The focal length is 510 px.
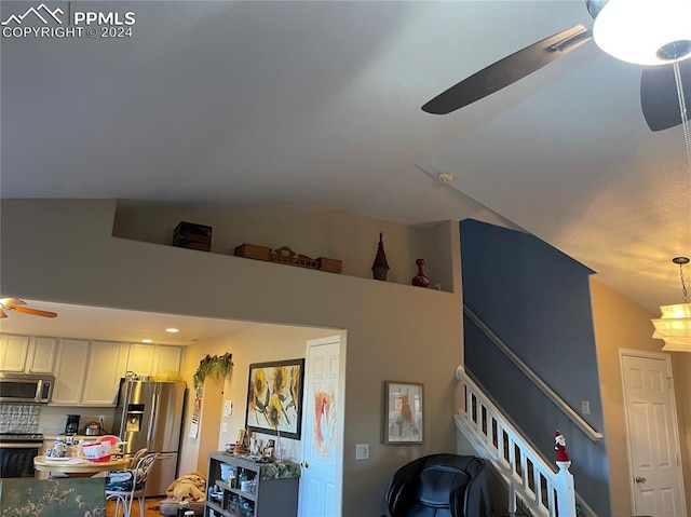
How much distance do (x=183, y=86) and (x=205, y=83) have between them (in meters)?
0.10

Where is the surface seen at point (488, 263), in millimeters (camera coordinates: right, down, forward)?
(1857, 70, 6570)

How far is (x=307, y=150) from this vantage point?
3.22 meters

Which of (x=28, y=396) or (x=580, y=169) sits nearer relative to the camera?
(x=580, y=169)

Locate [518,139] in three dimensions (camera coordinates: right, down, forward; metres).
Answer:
(1.22, -0.84, 3.56)

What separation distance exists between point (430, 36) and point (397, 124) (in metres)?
0.82

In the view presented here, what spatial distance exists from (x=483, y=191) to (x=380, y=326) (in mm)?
1502

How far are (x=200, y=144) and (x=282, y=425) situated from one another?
3424mm

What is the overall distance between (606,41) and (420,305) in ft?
11.9

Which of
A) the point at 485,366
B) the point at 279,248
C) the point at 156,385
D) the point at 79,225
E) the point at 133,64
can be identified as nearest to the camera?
the point at 133,64

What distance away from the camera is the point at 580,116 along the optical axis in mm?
3189

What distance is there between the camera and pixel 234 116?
8.40 ft

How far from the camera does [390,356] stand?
460 cm

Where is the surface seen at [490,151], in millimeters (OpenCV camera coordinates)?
(1086, -799, 3785)

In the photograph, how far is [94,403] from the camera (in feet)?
24.6

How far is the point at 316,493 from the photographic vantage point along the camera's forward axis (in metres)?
4.46

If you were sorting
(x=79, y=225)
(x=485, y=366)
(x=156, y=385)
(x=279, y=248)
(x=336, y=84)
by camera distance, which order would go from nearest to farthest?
(x=336, y=84)
(x=79, y=225)
(x=279, y=248)
(x=485, y=366)
(x=156, y=385)

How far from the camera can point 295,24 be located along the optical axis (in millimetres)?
1967

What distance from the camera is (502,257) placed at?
20.7 feet

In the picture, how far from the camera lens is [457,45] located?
7.98ft

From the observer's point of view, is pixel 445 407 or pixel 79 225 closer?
pixel 79 225

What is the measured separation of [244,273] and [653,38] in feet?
10.4
